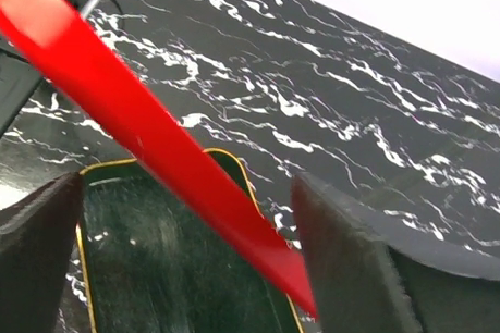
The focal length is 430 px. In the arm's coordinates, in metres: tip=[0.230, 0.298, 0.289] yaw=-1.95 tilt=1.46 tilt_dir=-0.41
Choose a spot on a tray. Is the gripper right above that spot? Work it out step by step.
Tray: at (183, 313)
Spot straight below the gripper: (100, 316)
Gap right in the image: about 0.074 m
Gap up in the image: about 0.006 m
Image right, in the arm's axes = (cos(yaw), sin(yaw)) = (cos(-1.95), sin(-1.95)) = (-0.370, -0.929)
Image up, in the arm's axes = (-sin(yaw), cos(yaw)) = (0.929, -0.370)
Move = gap right * image right + gap up * image up = 0.074 * (-0.370, -0.929) + 0.006 * (0.929, -0.370) = (-0.022, -0.071) m
Target = tip + move = (0.230, 0.298) + (-0.022, -0.071) = (0.208, 0.227) m
Distance to move = sqrt((-0.022)^2 + (-0.071)^2) = 0.074 m
Lined up (within 0.02 m)? 0.074 >= 0.02, so no
